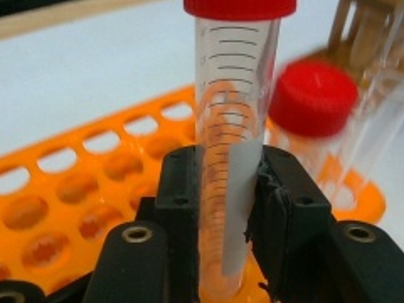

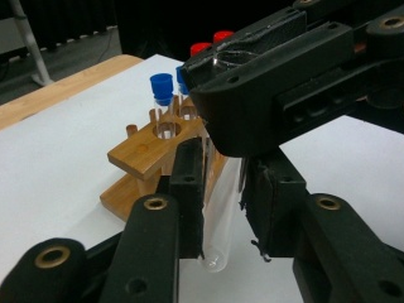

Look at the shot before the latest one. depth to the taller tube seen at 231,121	7.2 cm
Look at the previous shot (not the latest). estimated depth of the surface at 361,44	26.7 cm
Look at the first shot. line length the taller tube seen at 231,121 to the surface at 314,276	3.4 cm
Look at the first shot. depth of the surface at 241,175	8.0 cm
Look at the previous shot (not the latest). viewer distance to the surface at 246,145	7.5 cm
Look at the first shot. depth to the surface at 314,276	7.1 cm
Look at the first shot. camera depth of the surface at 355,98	8.8 cm
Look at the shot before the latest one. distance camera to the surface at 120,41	35.5 cm
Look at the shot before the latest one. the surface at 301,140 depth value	8.3 cm
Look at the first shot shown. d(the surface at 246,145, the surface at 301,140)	1.5 cm
